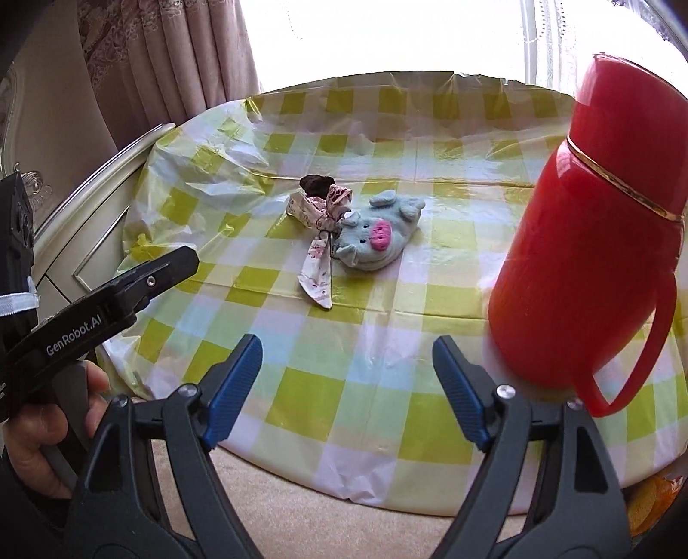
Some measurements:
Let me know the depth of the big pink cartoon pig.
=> I don't see a big pink cartoon pig.
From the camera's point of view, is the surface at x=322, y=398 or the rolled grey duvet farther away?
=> I can't find the rolled grey duvet in this picture.
Point to the knotted strip, then give the depth in mm.
=> x=318, y=244, 305 millimetres
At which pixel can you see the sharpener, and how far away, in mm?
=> I can't find the sharpener in this picture.
closest to cam between the surface at x=378, y=302 and the surface at x=164, y=272?
=> the surface at x=164, y=272
Find the plush pig. Give the pixel, then the depth in mm.
=> x=374, y=236, 270 millimetres
